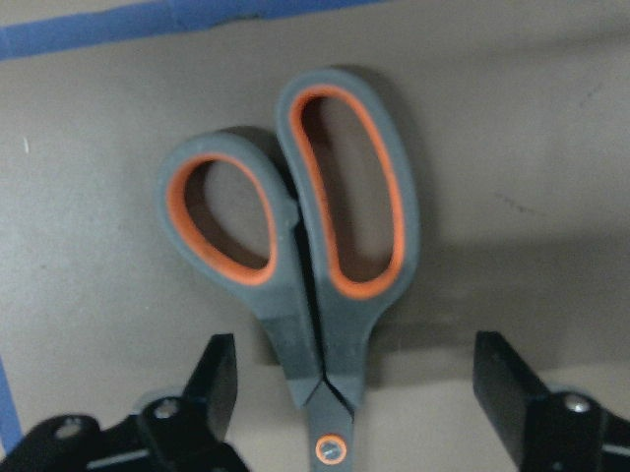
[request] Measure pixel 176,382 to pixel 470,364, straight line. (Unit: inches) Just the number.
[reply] 4.3
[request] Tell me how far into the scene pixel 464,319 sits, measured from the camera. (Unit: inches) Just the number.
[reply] 6.3
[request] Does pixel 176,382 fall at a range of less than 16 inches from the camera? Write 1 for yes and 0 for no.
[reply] 1
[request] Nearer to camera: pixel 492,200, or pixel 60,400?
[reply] pixel 492,200
